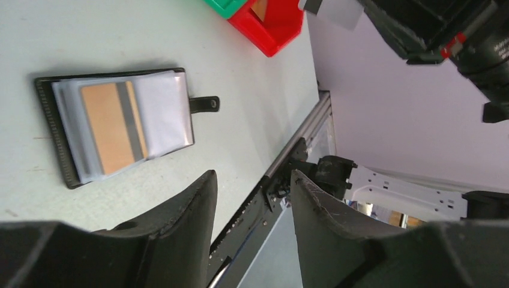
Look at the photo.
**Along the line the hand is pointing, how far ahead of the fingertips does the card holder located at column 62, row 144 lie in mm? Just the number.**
68

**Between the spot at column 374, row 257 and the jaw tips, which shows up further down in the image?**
the spot at column 374, row 257

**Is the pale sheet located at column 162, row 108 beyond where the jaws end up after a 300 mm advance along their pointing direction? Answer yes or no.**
no

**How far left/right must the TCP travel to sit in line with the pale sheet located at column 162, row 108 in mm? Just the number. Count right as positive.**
-111

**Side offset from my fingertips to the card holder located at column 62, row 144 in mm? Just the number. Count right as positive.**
-174

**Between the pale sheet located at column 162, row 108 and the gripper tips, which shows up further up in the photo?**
the pale sheet located at column 162, row 108

